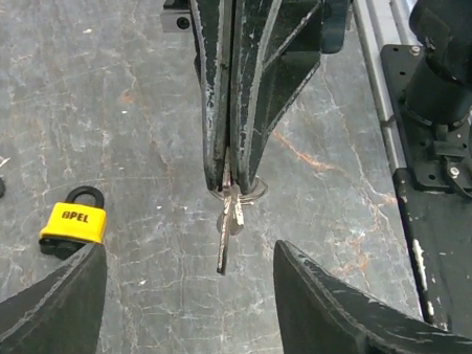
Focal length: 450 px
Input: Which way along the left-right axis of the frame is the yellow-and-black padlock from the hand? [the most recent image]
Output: Left.
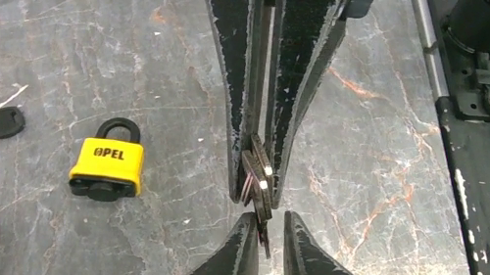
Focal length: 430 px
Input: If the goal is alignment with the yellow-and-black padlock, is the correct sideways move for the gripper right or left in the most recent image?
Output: Left.
